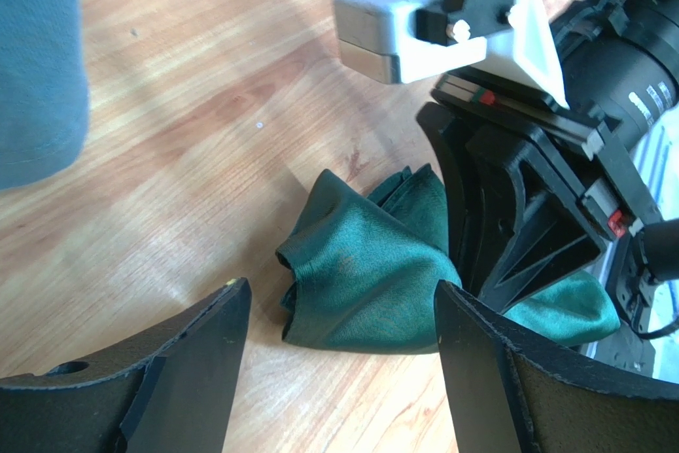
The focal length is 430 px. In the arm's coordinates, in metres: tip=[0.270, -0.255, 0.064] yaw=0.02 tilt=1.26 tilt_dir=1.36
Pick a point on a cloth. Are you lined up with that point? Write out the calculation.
Cloth: pixel (362, 253)
Going straight down, the gripper lands at: (298, 304)
Offset right in the image ≈ 0.019 m
Offset up in the image ≈ 0.021 m
Image right, in the arm's axes = (cos(yaw), sin(yaw)) = (cos(0.02), sin(0.02)) = (1.000, 0.020)
Image up, in the arm's axes = (-sin(yaw), cos(yaw)) = (-0.020, 1.000)
Move = offset right × image right + offset up × image up = 0.019 × (1.000, 0.020) + 0.021 × (-0.020, 1.000) = (0.019, 0.021) m
New position = tip + move = (0.270, -0.255) + (0.019, 0.021) = (0.289, -0.234) m
Distance to move = √(0.019² + 0.021²) = 0.028 m
Lined up (within 0.02 m)? 0.028 ≥ 0.02, so no
